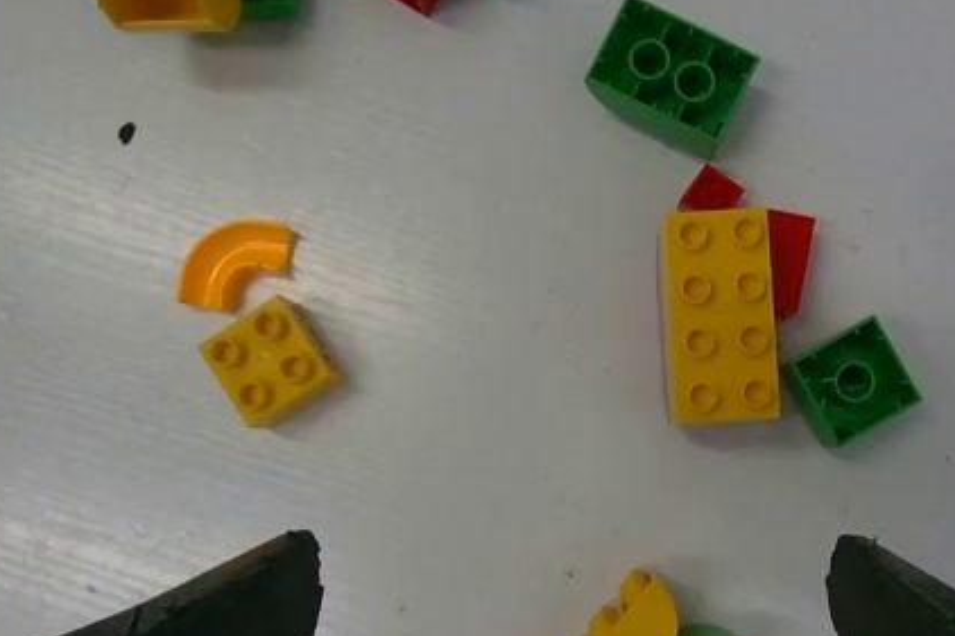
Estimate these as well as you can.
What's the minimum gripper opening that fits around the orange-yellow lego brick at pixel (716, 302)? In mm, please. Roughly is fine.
33
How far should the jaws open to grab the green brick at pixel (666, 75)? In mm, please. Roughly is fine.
48
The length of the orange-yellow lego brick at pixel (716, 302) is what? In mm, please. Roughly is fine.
63
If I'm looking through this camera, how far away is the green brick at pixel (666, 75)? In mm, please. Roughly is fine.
286
